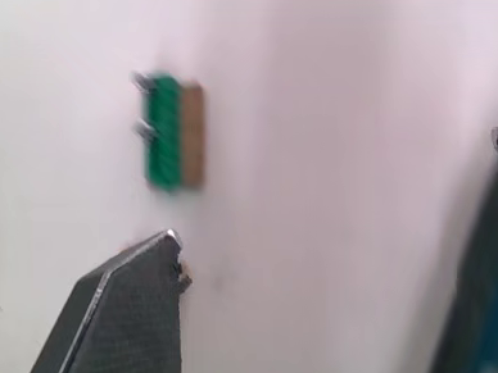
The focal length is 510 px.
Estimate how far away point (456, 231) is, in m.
0.141
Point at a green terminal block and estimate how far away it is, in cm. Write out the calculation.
Position in the image: (171, 127)
Edges: (169, 75), (175, 189)
Span in the image = √((175 − 169)² + (189 − 75)²) = 114 px
Real span ≈ 4.0 cm
Distance = focal length × real span ÷ span in the image = 510 × 4.0 ÷ 114 = 17.9 cm
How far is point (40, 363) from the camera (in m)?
0.068
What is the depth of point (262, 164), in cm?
17.1
